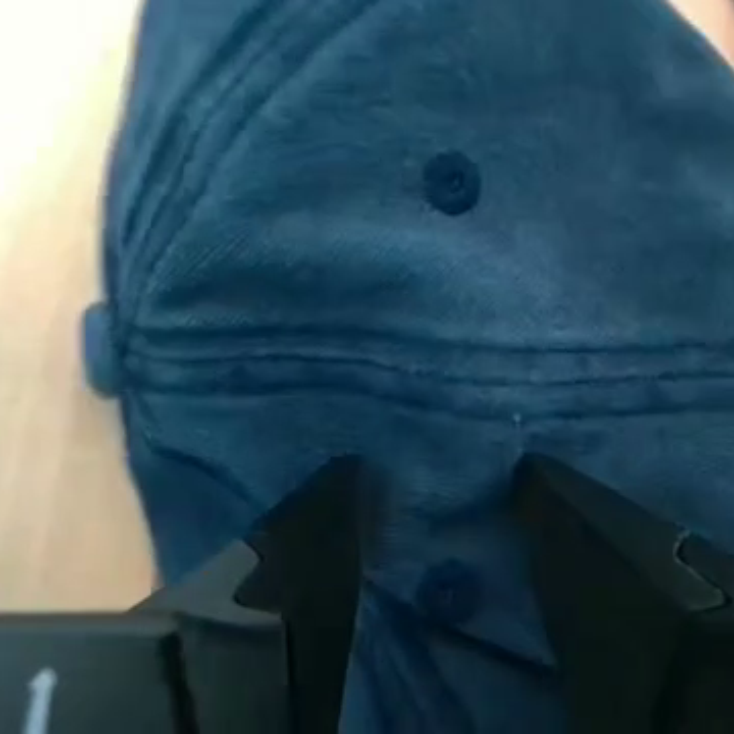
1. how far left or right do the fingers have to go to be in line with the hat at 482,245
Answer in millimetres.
Right by 5 mm
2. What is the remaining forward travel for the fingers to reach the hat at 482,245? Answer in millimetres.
9 mm
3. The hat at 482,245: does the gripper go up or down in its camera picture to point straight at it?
Up
